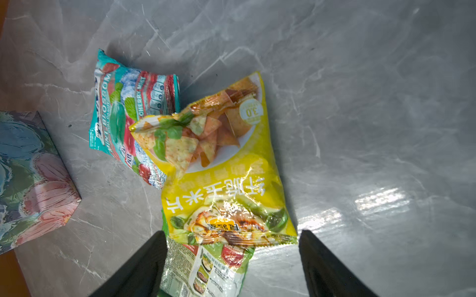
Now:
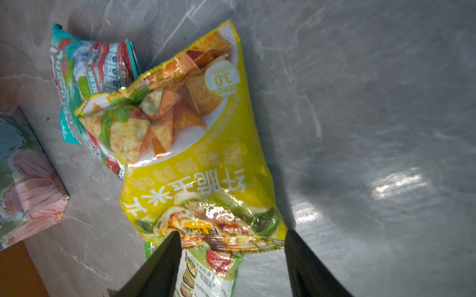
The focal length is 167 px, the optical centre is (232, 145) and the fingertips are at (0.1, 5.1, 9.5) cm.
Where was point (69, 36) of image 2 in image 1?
[113, 62]
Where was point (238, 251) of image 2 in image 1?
[252, 245]
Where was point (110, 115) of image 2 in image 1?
[163, 132]
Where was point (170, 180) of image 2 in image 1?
[207, 184]
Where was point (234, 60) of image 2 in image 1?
[259, 98]
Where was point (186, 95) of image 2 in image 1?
[225, 122]
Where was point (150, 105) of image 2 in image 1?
[197, 127]
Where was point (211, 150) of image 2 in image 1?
[241, 163]
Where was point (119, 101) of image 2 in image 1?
[167, 121]
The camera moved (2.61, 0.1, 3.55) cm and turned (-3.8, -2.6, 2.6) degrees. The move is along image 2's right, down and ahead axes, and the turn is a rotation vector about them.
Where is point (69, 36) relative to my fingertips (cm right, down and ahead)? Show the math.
In image 1: (113, 62)
Lens distortion: small
Corrected for the turn = (113, 62) rotated by (3.8, 2.6, -2.6) degrees = (116, 56)
Parallax in x = 116 - 69 = 47 px
Pixels from centre = 116 - 232 = -116 px
Depth = (focal length * move right - pixels from centre * move ahead) / parallax = (167 * 2.61 - (-116) * 3.55) / 47 = (435.87 - (-411.8)) / 47 = 847.67 / 47 = 18.0 cm
Right of the camera ≈ -17.8 cm
Down from the camera ≈ -10.9 cm
Offset = (right, down, depth) - fingertips = (-17.8, -10.9, 18.0) - (0.1, 5.1, 9.5) = (-17.9, -16.0, 8.5) cm
Between the fingers? no
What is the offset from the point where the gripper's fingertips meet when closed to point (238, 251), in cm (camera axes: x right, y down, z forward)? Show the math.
In image 1: (252, 245)
Lens distortion: small
Corrected for the turn = (252, 245) rotated by (3.8, 2.6, -2.6) degrees = (263, 230)
Parallax in x = 263 - 238 = 25 px
Pixels from centre = 263 - 232 = 31 px
Depth = (focal length * move right - pixels from centre * move ahead) / parallax = (167 * 2.61 - 31 * 3.55) / 25 = (435.87 - 110.05) / 25 = 325.82 / 25 = 13.0 cm
Right of the camera ≈ 0.4 cm
Down from the camera ≈ 7.8 cm
Offset = (right, down, depth) - fingertips = (0.4, 7.8, 13.0) - (0.1, 5.1, 9.5) = (0.3, 2.7, 3.5) cm
Between the fingers? no
